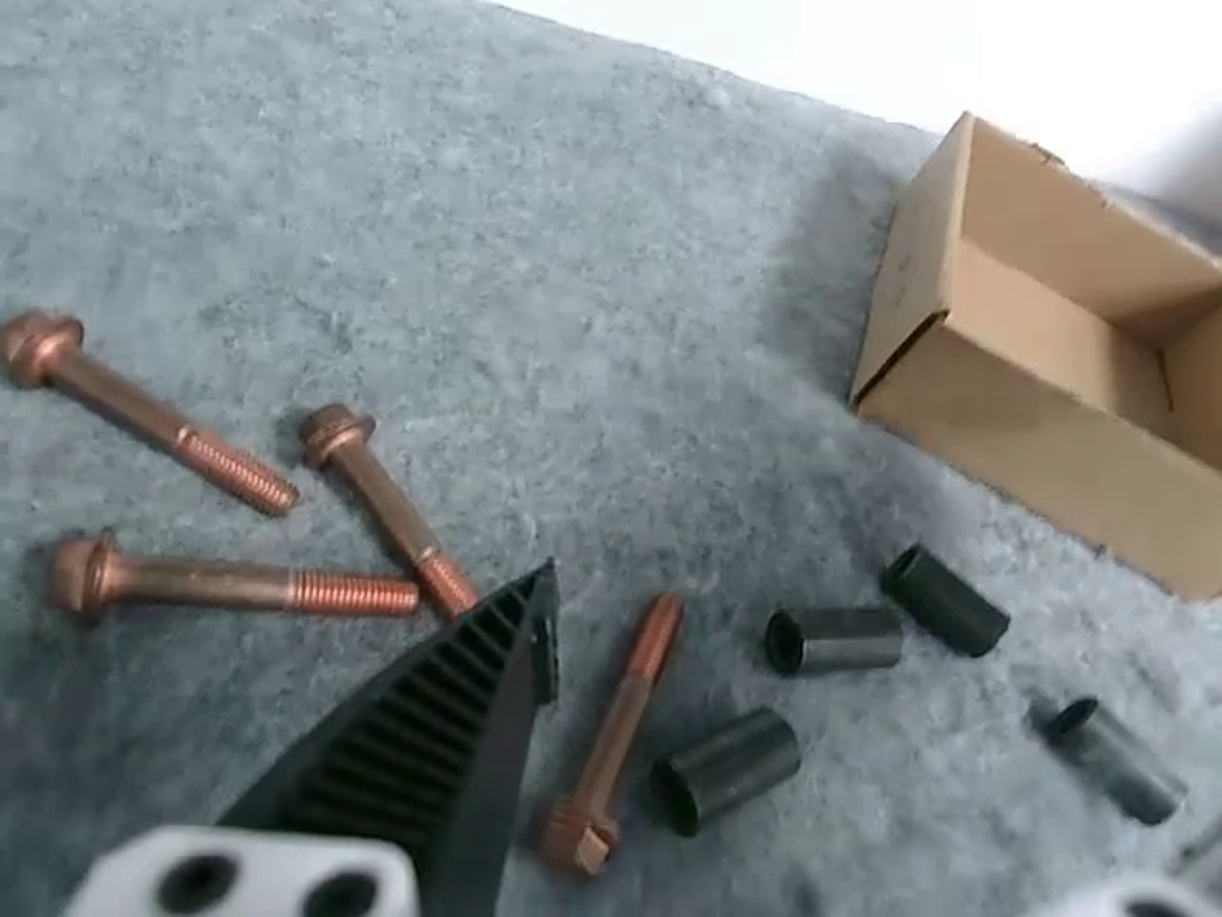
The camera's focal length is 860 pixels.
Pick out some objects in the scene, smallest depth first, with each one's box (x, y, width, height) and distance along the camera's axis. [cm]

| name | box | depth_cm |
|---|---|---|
| copper bolt | [50, 533, 368, 90] | 17.3 |
| copper bolt | [540, 594, 142, 283] | 17.9 |
| copper bolt | [0, 311, 298, 205] | 19.8 |
| black cylindrical tube | [653, 709, 149, 128] | 20.2 |
| copper bolt | [300, 405, 177, 214] | 21.3 |
| black cylindrical tube | [764, 608, 139, 66] | 22.6 |
| black cylindrical tube | [1037, 697, 151, 128] | 24.6 |
| black cylindrical tube | [880, 544, 130, 113] | 25.3 |
| open cardboard box | [852, 115, 370, 483] | 37.5 |

